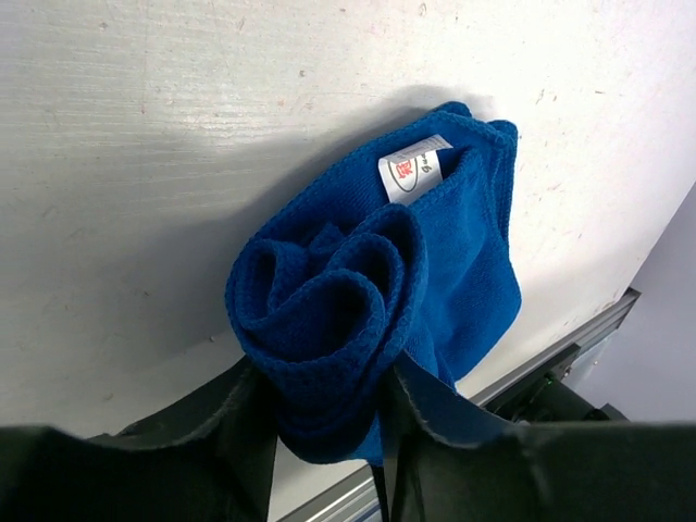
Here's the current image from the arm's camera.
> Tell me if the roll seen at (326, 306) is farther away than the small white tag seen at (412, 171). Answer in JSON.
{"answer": false}
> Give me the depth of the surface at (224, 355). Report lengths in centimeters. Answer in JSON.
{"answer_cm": 16.1}
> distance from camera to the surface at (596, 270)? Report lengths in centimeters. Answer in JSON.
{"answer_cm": 44.0}
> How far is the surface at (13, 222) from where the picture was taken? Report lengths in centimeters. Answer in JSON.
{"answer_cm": 9.6}
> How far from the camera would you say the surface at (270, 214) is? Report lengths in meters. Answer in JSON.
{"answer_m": 0.140}
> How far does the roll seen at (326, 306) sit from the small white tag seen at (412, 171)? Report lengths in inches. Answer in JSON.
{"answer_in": 2.5}
